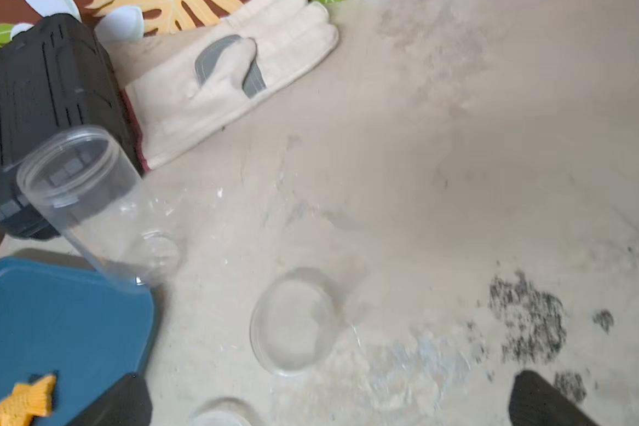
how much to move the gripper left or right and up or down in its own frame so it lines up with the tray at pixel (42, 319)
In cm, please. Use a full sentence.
The alignment correction needed for the tray at pixel (42, 319) in the tool frame is 26.8 centimetres left and 17.5 centimetres down.
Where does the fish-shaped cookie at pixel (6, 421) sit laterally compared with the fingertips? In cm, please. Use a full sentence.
Relative to the jaws, the side-to-side position of the fish-shaped cookie at pixel (6, 421) is 25.8 centimetres left.
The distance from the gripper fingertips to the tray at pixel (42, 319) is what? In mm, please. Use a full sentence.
From the fingertips, the distance to the tray at pixel (42, 319) comes to 372 millimetres.
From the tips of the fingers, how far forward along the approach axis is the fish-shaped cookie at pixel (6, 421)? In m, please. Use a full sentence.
For the fingertips to be even with the fish-shaped cookie at pixel (6, 421), the arm must advance 0.118 metres.
